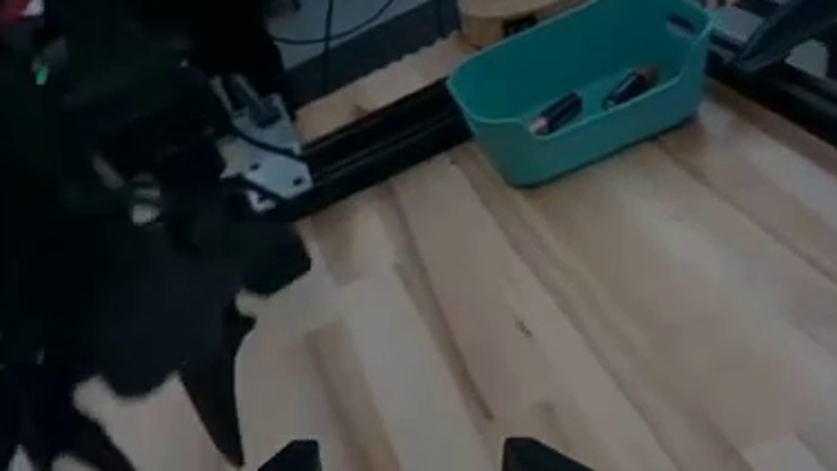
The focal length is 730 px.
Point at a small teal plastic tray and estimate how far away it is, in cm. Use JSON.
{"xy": [642, 27], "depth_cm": 49.6}
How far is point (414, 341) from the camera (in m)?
0.422
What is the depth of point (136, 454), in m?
0.446
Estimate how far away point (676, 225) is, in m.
0.406
